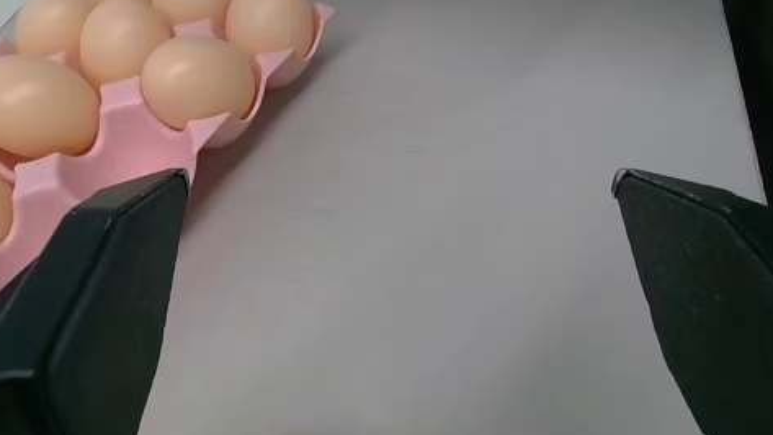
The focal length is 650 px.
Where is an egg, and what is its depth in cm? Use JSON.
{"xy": [33, 107], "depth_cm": 24.4}
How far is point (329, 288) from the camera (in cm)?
22.7
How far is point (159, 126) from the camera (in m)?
0.256
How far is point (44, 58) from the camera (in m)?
0.260
